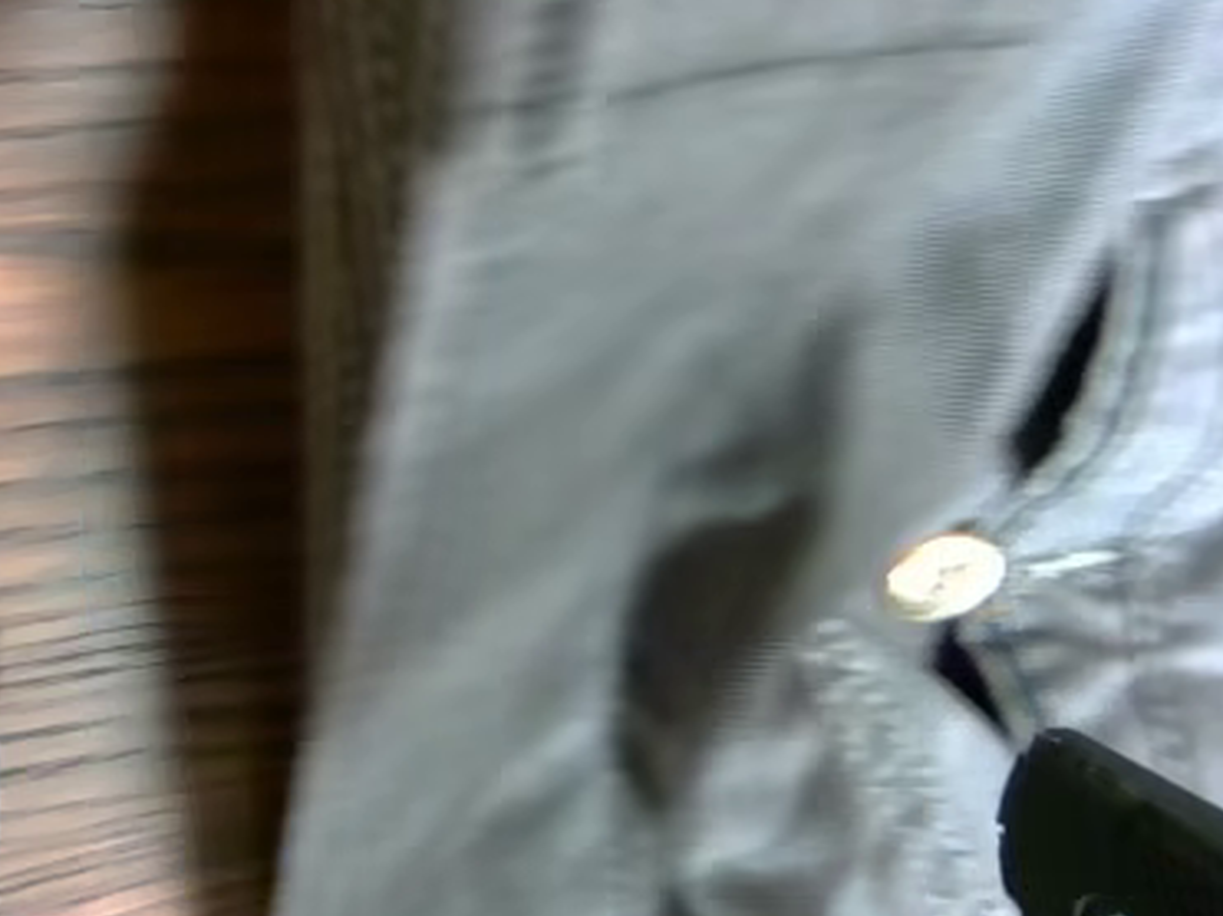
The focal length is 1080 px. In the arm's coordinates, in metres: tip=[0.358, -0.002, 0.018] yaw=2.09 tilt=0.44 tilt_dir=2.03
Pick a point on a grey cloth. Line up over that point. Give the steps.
Grey cloth: pixel (825, 57)
Going straight down, the gripper lands at: (421, 643)
Gap right in the image ~ 0.043 m
Gap up in the image ~ 0.055 m
Image right, in the arm's axes = (cos(yaw), sin(yaw)) = (cos(2.09), sin(2.09)) = (-0.496, 0.868)
Image up, in the arm's axes = (-sin(yaw), cos(yaw)) = (-0.868, -0.496)
Move = gap right * image right + gap up * image up = 0.043 * (-0.496, 0.868) + 0.055 * (-0.868, -0.496) = (-0.069, 0.010) m
Target = tip + move = (0.358, -0.002) + (-0.069, 0.010) = (0.289, 0.008) m
Length of the move = sqrt((-0.069)**2 + 0.010**2) = 0.070 m
Lined up before moving (within 0.02 m)? 0.070 >= 0.02, so no
